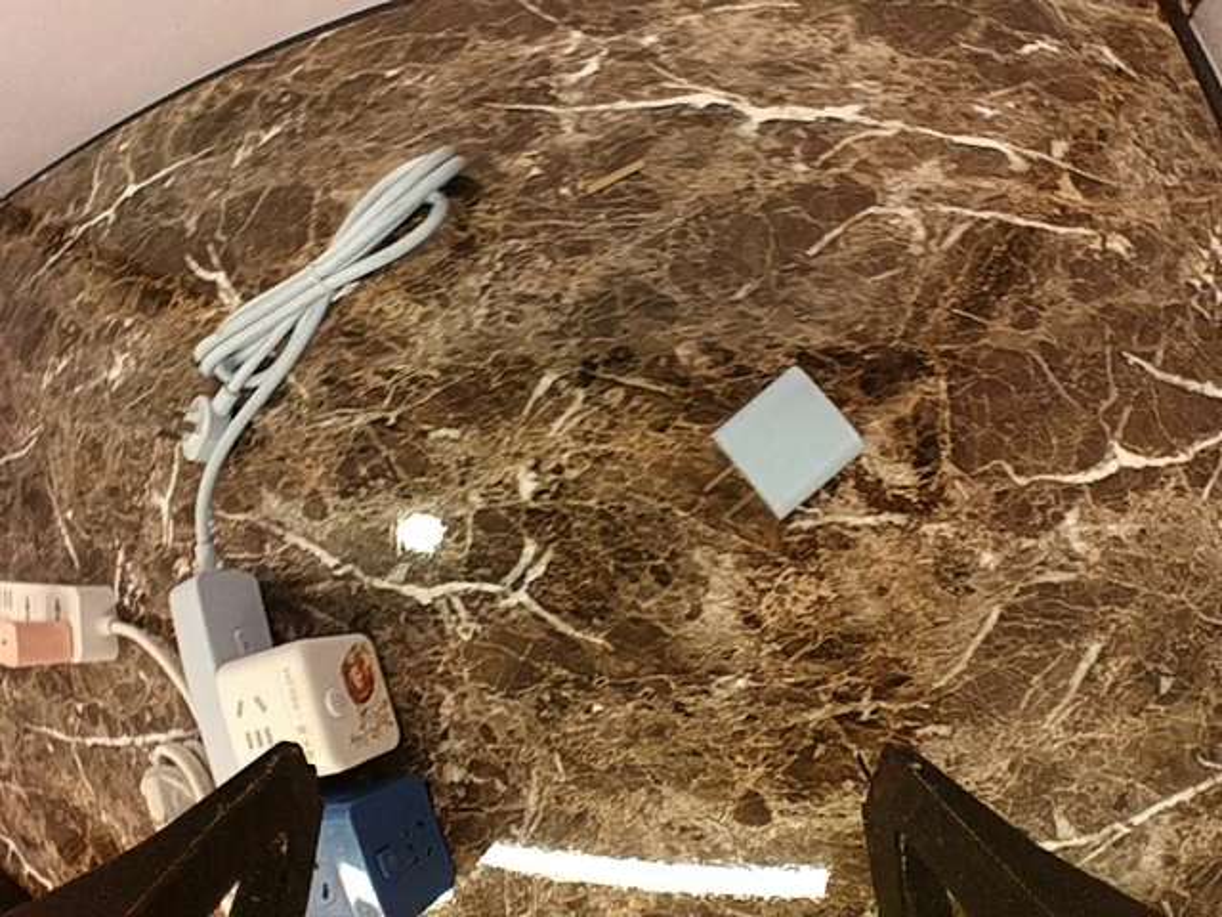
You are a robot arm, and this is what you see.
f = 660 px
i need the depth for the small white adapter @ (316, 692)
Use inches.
9.2 inches
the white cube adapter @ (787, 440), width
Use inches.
1.6 inches
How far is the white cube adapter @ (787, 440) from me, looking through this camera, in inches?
9.1 inches
